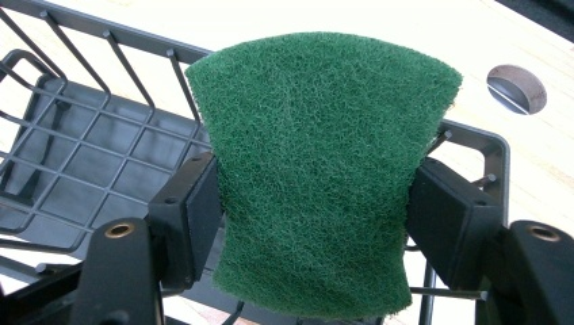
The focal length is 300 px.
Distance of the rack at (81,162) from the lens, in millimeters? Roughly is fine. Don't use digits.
One hundred sixty-two millimetres
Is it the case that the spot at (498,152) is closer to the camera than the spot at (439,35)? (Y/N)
Y
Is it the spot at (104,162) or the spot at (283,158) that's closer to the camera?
The spot at (283,158)
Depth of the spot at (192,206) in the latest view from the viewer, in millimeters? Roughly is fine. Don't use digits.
Seventy-two millimetres
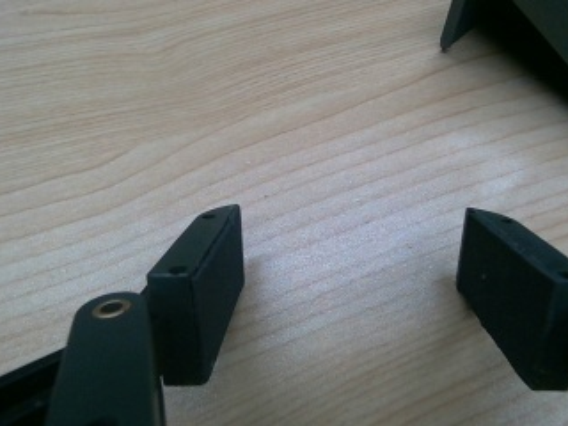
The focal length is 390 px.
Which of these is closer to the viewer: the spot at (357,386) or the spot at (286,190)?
The spot at (357,386)
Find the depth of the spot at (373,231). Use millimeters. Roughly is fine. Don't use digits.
One hundred sixteen millimetres
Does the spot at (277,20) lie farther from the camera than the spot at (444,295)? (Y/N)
Y
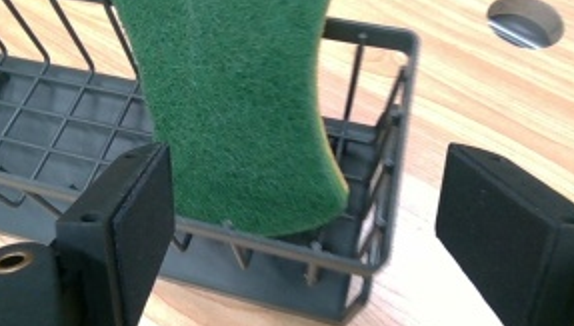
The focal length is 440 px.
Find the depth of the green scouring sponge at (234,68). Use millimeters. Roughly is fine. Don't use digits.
One hundred forty-six millimetres
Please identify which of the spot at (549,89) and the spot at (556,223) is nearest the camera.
The spot at (556,223)
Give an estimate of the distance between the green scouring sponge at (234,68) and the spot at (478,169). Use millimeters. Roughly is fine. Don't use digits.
Eighty-seven millimetres
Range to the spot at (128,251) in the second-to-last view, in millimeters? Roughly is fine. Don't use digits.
One hundred eighteen millimetres
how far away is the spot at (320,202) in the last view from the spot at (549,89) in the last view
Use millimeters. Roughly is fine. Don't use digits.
Two hundred three millimetres
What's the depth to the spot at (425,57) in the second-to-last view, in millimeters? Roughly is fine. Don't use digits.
One hundred fifty-two millimetres
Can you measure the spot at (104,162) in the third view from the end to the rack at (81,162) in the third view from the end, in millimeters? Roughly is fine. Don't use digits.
Thirteen millimetres
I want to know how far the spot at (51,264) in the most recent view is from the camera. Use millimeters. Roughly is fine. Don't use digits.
Sixty-three millimetres
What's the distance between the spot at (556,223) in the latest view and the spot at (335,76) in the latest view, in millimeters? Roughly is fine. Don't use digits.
Two hundred twenty-two millimetres
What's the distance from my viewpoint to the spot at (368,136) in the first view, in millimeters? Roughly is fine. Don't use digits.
Seventy-three millimetres
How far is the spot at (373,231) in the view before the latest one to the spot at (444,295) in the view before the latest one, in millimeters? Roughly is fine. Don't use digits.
Twenty-seven millimetres
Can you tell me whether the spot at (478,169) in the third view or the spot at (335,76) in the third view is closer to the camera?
The spot at (478,169) in the third view
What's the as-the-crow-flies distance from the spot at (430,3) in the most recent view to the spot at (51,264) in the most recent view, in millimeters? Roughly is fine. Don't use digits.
Three hundred eleven millimetres
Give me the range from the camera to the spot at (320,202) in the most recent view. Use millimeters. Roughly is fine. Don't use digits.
One hundred fifty-five millimetres
